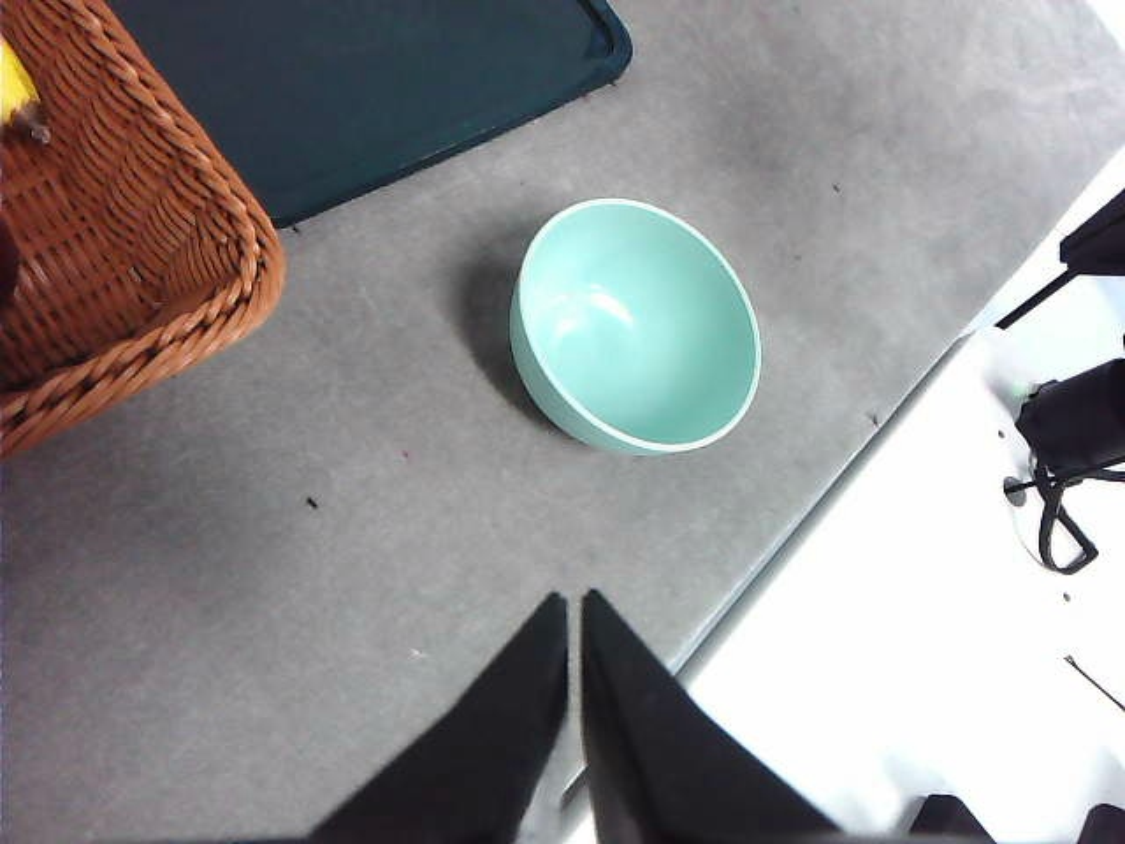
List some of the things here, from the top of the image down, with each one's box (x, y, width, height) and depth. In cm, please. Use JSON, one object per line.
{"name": "brown wicker basket", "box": [0, 0, 285, 457], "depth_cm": 30.1}
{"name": "dark tray", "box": [112, 0, 519, 225], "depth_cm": 37.1}
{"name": "yellow banana", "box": [0, 39, 49, 105], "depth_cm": 27.2}
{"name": "mint green bowl", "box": [510, 199, 251, 255], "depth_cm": 40.7}

